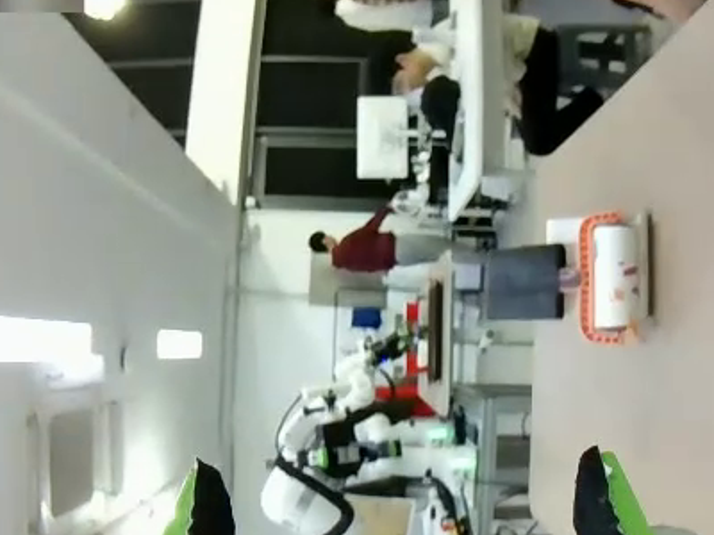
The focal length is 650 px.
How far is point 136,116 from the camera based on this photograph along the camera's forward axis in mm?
3643

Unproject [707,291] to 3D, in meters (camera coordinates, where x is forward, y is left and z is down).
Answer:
(0.498, -0.297, 0.020)

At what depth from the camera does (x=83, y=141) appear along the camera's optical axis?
2.936m

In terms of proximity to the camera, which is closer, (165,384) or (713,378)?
(713,378)

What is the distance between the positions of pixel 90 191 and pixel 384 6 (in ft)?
9.126

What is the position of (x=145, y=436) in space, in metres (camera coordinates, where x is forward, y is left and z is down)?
(3.738, 1.288, 1.019)

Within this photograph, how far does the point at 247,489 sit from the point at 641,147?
18.070 feet

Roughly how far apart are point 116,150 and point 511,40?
2.205m

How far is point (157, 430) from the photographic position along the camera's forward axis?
3.950 meters

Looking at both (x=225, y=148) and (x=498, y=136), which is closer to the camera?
(x=498, y=136)

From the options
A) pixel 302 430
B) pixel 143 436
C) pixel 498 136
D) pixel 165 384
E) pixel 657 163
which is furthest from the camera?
pixel 165 384

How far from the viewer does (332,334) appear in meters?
5.843

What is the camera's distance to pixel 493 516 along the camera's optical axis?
2.239 metres

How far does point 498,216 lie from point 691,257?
15.851 feet

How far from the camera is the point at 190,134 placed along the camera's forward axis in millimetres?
5714

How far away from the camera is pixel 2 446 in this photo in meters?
2.190

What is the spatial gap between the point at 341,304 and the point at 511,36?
154.21 inches

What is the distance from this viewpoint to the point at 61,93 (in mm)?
2700

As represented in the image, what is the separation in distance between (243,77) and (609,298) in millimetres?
5582

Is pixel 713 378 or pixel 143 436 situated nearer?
pixel 713 378

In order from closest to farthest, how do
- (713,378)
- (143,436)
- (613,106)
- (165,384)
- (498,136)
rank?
(713,378) → (613,106) → (498,136) → (143,436) → (165,384)

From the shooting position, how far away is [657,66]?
602 mm

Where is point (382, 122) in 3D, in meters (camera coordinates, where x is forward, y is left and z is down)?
(5.538, -0.220, -1.255)
